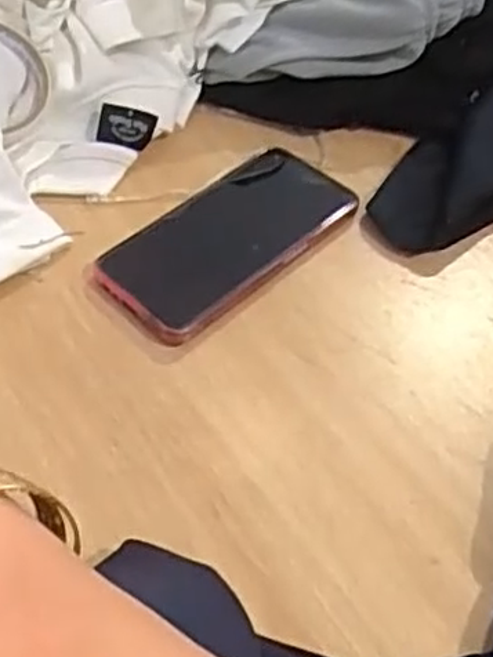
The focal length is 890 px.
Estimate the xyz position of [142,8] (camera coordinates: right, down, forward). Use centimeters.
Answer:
(-6.9, -21.5, 57.5)

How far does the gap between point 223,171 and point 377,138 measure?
0.113 metres

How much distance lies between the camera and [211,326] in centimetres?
50.1

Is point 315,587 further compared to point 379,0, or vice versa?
point 379,0

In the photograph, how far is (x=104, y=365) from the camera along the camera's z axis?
48.7 cm

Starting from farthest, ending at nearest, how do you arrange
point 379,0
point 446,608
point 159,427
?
1. point 379,0
2. point 159,427
3. point 446,608

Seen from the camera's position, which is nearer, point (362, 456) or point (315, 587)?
point (315, 587)

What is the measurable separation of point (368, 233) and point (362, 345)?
84 millimetres

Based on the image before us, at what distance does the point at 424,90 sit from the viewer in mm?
605

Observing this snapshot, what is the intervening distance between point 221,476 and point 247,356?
7.4cm

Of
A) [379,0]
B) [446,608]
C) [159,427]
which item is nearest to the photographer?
[446,608]

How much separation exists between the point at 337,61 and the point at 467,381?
0.234 meters

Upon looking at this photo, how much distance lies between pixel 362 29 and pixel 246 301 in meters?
0.207

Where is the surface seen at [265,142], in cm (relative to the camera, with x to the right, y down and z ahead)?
(1.3, -12.6, 59.5)

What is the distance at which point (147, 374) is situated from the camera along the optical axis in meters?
0.484

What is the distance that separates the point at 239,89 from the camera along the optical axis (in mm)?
607

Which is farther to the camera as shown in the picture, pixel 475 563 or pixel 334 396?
pixel 334 396

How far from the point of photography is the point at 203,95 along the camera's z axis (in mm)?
615

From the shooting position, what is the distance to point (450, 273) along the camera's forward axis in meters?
0.543

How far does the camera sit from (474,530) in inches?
17.44

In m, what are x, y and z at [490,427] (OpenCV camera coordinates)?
(0.125, 0.050, 0.478)

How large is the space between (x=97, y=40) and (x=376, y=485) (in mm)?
343

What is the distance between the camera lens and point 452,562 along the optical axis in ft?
1.423
